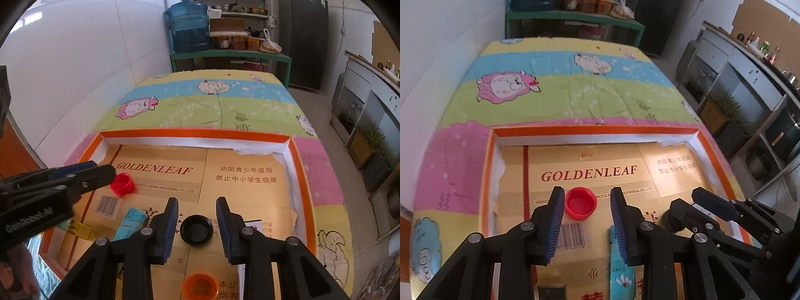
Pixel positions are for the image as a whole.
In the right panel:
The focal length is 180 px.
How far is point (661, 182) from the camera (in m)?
0.21
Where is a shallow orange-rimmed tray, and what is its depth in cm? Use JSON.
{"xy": [591, 130], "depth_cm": 21.2}
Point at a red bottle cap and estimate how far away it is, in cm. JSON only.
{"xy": [580, 203], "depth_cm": 17.1}
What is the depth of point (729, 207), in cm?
12.6
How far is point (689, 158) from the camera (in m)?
0.25
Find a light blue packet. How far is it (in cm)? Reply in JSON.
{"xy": [622, 274], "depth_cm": 12.7}
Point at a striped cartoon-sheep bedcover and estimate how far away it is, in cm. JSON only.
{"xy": [563, 91], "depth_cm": 29.6}
